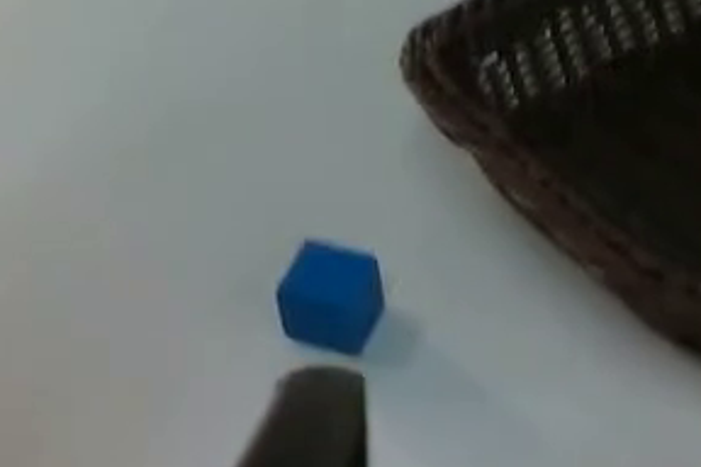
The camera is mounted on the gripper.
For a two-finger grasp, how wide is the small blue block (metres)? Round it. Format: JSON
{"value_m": 0.04}

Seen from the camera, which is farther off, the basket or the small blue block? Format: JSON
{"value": "basket"}

